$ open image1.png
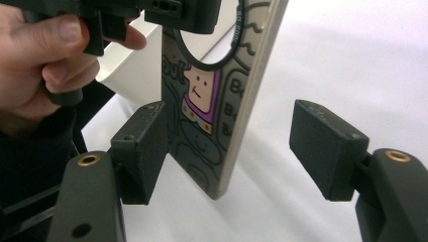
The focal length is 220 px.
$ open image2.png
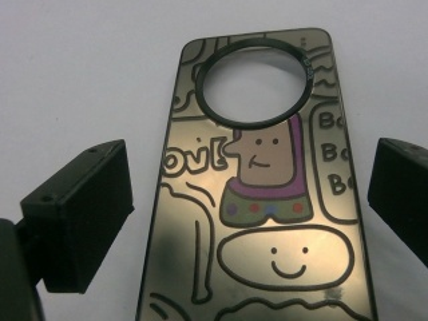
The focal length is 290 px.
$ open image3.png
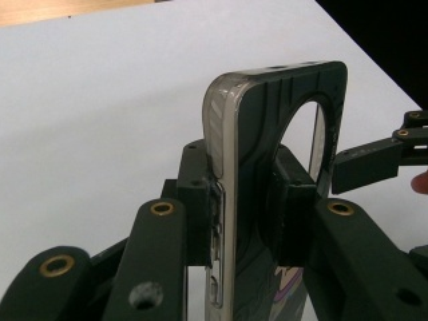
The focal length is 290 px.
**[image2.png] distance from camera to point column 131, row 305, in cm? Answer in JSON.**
{"estimate_cm": 11.1}

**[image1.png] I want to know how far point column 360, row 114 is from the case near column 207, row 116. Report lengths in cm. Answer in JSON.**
{"estimate_cm": 14.8}

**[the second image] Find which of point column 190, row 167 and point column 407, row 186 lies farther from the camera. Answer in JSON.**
{"estimate": "point column 190, row 167"}

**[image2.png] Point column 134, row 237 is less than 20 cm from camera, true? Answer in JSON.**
{"estimate": true}

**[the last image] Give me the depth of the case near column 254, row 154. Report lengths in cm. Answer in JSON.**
{"estimate_cm": 8.3}

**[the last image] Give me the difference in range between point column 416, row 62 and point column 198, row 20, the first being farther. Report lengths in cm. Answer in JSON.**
{"estimate_cm": 38.5}

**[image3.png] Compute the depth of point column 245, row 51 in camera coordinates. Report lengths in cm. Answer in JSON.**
{"estimate_cm": 38.1}

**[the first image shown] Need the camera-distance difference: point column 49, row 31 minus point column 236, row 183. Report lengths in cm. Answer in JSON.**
{"estimate_cm": -9.7}

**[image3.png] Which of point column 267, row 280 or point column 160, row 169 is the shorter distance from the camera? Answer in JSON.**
{"estimate": "point column 267, row 280"}

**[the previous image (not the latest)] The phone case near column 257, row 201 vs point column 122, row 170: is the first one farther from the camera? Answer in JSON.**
{"estimate": true}

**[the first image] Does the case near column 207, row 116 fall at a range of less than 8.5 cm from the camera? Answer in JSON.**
{"estimate": false}

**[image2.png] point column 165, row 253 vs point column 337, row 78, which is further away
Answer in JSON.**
{"estimate": "point column 337, row 78"}

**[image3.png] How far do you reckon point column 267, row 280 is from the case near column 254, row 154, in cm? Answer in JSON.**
{"estimate_cm": 4.9}

